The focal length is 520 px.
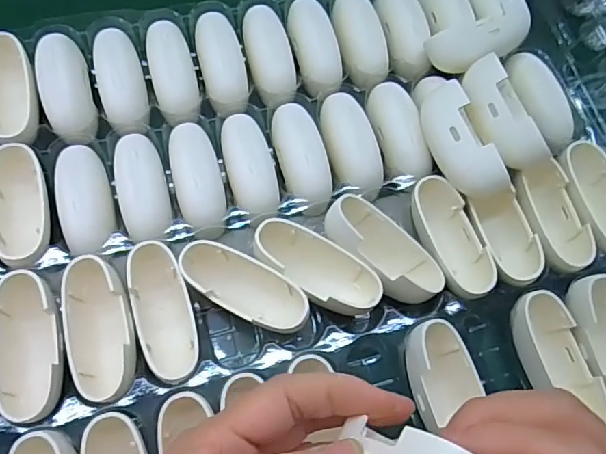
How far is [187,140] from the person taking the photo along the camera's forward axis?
0.29m

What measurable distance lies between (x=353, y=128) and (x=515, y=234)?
112 millimetres

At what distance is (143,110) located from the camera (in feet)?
1.04

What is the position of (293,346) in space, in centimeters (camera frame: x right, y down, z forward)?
(-0.5, 5.8, 24.9)

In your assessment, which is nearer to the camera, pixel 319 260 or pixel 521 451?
pixel 521 451

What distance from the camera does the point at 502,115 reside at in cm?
28.2

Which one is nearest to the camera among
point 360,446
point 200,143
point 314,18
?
point 360,446

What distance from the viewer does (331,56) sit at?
13.03 inches

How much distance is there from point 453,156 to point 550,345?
4.43 inches

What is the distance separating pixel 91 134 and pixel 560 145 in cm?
28.0

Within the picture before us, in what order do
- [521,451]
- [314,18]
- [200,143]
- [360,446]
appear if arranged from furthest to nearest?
1. [314,18]
2. [200,143]
3. [360,446]
4. [521,451]

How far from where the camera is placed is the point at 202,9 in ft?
1.07

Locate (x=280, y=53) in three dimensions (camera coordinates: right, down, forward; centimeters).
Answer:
(-1.4, -11.0, 32.8)

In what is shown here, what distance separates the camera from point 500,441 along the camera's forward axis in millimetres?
153

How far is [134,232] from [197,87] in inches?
4.22

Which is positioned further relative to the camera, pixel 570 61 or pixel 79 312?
pixel 570 61

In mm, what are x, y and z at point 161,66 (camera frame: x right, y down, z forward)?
(-87, -98, 317)

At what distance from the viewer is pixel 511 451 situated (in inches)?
5.94

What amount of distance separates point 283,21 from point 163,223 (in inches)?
6.20

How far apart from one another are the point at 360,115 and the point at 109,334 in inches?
7.32

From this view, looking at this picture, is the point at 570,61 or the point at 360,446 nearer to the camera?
the point at 360,446

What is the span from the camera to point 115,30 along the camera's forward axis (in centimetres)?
31.7

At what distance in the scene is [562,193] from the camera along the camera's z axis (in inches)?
11.70
